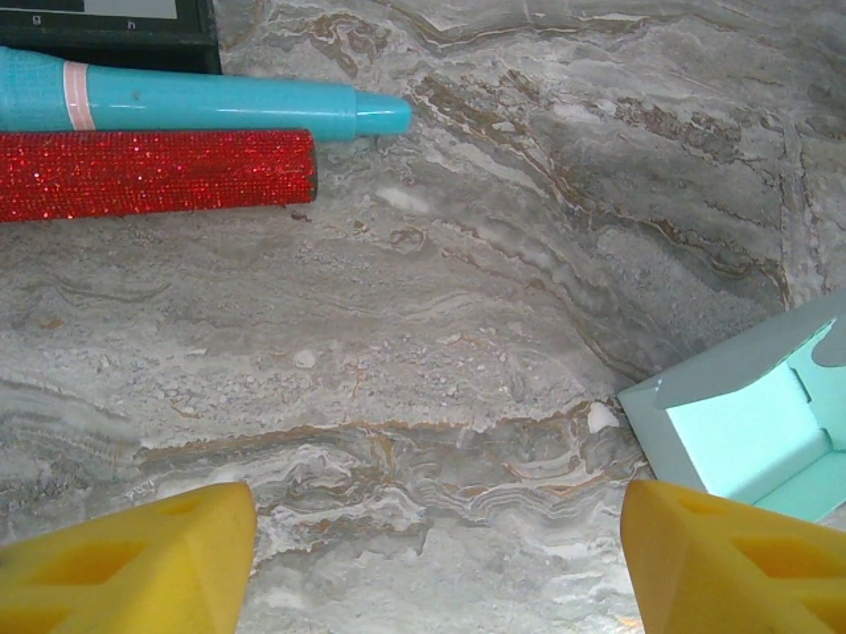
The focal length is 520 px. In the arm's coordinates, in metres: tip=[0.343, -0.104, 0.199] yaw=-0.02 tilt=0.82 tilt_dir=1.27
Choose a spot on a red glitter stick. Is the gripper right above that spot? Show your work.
Red glitter stick: pixel (60, 175)
Going straight down, the gripper lands at: (333, 501)
Gap right in the picture ≈ -0.136 m
Gap up in the picture ≈ 0.137 m
Picture right, in the arm's axes = (cos(yaw), sin(yaw)) = (cos(-0.02), sin(-0.02)) = (1.000, -0.020)
Picture up, in the arm's axes = (-sin(yaw), cos(yaw)) = (0.020, 1.000)
Move = gap right · picture right + gap up · picture up = -0.136 · (1.000, -0.020) + 0.137 · (0.020, 1.000) = (-0.133, 0.140) m
Target = tip + move = (0.343, -0.104) + (-0.133, 0.140) = (0.210, 0.036) m
Length of the move = √((-0.133)² + 0.140²) = 0.193 m
Lined up (within 0.02 m)? 0.193 ≥ 0.02, so no
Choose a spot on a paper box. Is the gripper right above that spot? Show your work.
Paper box: pixel (742, 423)
Going straight down, the gripper lands at: (333, 501)
Gap right in the picture ≈ 0.267 m
Gap up in the picture ≈ 0.048 m
Picture right, in the arm's axes = (cos(yaw), sin(yaw)) = (cos(-0.02), sin(-0.02)) = (1.000, -0.020)
Picture up, in the arm's axes = (-sin(yaw), cos(yaw)) = (0.020, 1.000)
Move = gap right · picture right + gap up · picture up = 0.267 · (1.000, -0.020) + 0.048 · (0.020, 1.000) = (0.268, 0.043) m
Target = tip + move = (0.343, -0.104) + (0.268, 0.043) = (0.611, -0.061) m
Length of the move = √(0.268² + 0.043²) = 0.271 m
Lined up (within 0.02 m)? 0.271 ≥ 0.02, so no
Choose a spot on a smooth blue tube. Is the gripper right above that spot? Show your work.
Smooth blue tube: pixel (48, 93)
Going straight down, the gripper lands at: (333, 501)
Gap right in the picture ≈ -0.147 m
Gap up in the picture ≈ 0.176 m
Picture right, in the arm's axes = (cos(yaw), sin(yaw)) = (cos(-0.02), sin(-0.02)) = (1.000, -0.020)
Picture up, in the arm's axes = (-sin(yaw), cos(yaw)) = (0.020, 1.000)
Move = gap right · picture right + gap up · picture up = -0.147 · (1.000, -0.020) + 0.176 · (0.020, 1.000) = (-0.143, 0.179) m
Target = tip + move = (0.343, -0.104) + (-0.143, 0.179) = (0.200, 0.075) m
Length of the move = √((-0.143)² + 0.179²) = 0.229 m
Lined up (within 0.02 m)? 0.229 ≥ 0.02, so no
